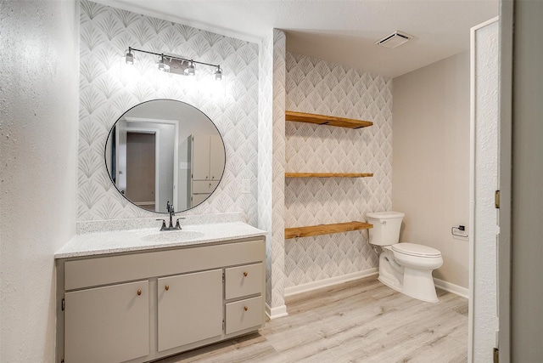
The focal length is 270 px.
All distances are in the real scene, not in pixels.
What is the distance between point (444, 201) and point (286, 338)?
221 centimetres

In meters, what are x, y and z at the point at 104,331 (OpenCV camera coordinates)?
(-1.00, 0.89, 1.64)

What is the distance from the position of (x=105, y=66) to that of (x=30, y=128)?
3.97 ft

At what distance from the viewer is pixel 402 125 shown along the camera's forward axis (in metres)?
3.46

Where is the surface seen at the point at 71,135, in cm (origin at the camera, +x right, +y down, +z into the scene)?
(-134, -31, 183)

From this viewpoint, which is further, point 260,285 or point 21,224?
point 260,285

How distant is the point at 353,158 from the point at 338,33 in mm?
1390

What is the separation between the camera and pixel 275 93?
2424 millimetres

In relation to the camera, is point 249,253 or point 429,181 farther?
point 429,181

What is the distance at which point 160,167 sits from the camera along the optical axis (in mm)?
2297

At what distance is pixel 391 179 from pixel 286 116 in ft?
6.06

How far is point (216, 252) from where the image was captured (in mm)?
1951

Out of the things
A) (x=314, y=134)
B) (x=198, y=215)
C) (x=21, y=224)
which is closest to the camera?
(x=21, y=224)

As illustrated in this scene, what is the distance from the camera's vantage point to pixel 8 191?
877 mm

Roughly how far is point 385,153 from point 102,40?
320cm

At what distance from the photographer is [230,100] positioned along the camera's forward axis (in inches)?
99.3

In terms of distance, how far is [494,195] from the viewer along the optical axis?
1.47 meters

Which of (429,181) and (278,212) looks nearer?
(278,212)

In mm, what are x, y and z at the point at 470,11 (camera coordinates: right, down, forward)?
(1547, -1319, 2135)

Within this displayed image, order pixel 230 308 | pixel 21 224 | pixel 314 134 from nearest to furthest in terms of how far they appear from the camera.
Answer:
pixel 21 224, pixel 230 308, pixel 314 134

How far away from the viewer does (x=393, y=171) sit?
359 cm

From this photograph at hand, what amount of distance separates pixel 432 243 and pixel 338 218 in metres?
1.08

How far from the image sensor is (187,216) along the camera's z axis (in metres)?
2.35
